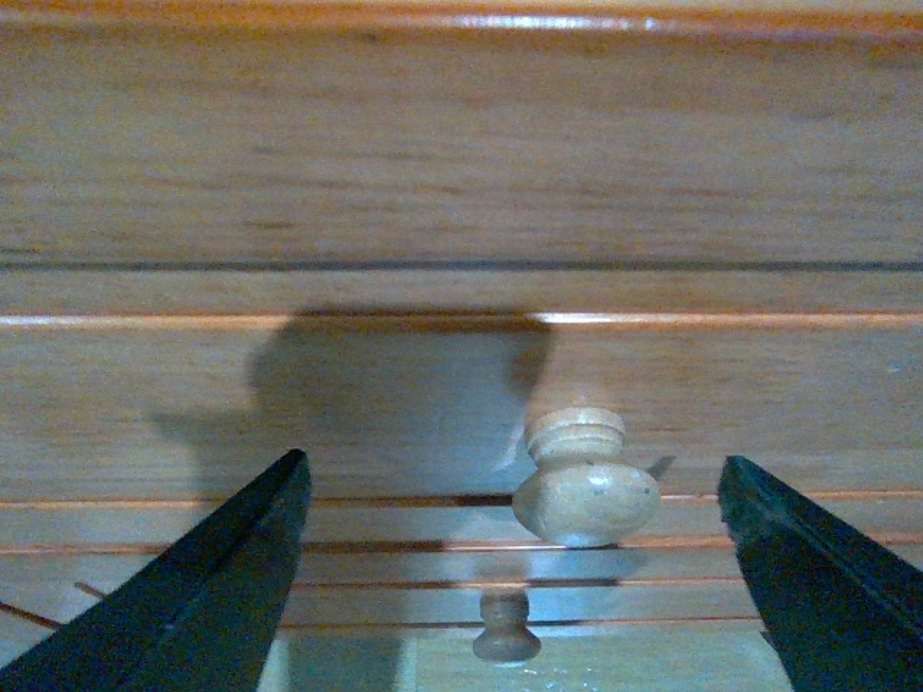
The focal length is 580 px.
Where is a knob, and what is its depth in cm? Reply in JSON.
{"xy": [584, 498], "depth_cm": 9.1}
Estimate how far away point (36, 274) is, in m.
0.069
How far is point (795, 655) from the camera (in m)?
0.083
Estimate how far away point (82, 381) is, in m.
0.087
